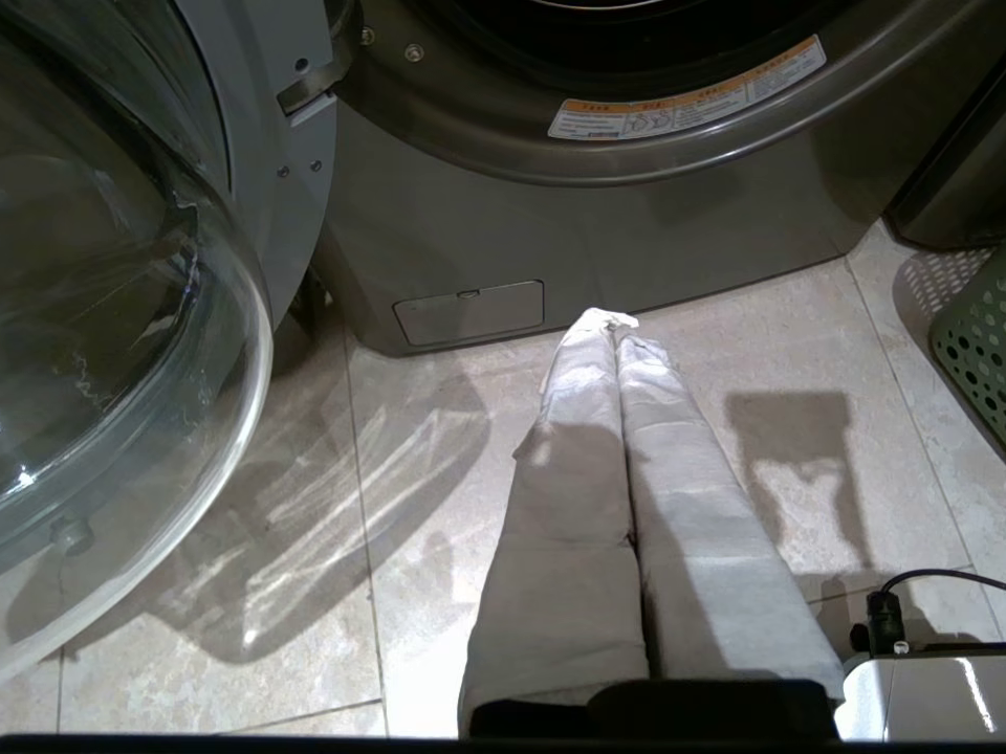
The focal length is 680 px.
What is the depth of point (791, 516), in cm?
76.8
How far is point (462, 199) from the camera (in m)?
0.563
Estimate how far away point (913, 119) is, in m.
0.633
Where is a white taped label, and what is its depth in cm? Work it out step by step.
Location: (589, 122)
Opposite edges: (549, 134), (823, 63)
Size in pixels = √((823 - 549)² + (134 - 63)²) = 283 px
True size ≈ 23.6 cm
Distance = focal length × true size / size in pixels = 680 × 23.6 / 283 = 56.7 cm
